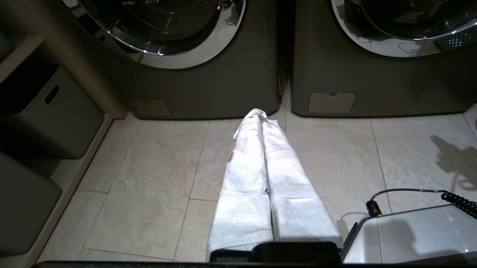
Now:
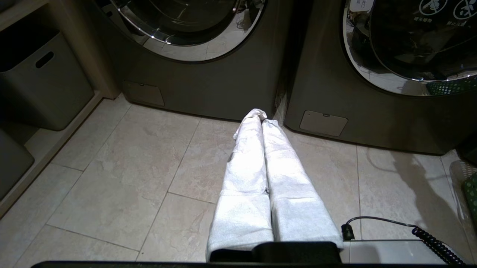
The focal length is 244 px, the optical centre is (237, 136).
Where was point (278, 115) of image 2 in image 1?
[284, 103]
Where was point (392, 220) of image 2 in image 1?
[420, 188]
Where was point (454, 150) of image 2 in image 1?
[476, 104]
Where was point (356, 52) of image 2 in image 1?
[352, 24]
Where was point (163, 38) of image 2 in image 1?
[155, 50]
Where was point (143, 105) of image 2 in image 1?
[151, 118]
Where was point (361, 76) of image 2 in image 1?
[361, 48]
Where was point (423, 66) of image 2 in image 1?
[424, 23]
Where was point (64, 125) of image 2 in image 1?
[82, 153]
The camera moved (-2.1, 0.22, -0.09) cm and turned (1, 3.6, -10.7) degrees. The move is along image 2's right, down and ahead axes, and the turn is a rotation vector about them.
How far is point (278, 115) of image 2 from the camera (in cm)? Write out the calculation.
Same point in image 1: (284, 103)
Lens distortion: small
With the camera's turn undone = (284, 103) rotated by (-1, -3.6, 10.7) degrees = (273, 115)
Disparity in x = 273 - 278 = -5 px, too small to triangulate
Estimated depth ≈ 113.4 cm
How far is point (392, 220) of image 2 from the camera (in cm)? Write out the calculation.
Same point in image 1: (420, 188)
Lens distortion: small
With the camera's turn undone = (420, 188) rotated by (-1, -3.6, 10.7) degrees = (385, 221)
Disparity in x = 385 - 392 = -7 px, too small to triangulate
Estimated depth ≈ 83.9 cm
